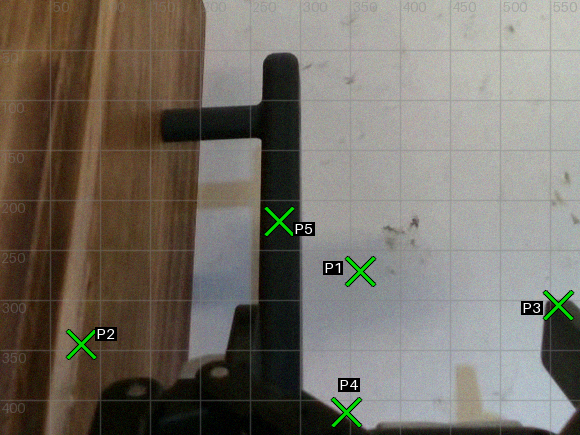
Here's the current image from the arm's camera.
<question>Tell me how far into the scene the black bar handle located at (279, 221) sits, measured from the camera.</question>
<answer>22.4 cm.</answer>
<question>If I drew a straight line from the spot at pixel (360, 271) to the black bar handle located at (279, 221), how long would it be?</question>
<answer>7.7 cm.</answer>
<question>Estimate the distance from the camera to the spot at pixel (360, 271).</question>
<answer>28.8 cm.</answer>
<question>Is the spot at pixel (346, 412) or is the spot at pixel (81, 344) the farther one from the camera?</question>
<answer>The spot at pixel (346, 412).</answer>
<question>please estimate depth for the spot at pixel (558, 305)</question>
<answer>16.2 cm.</answer>
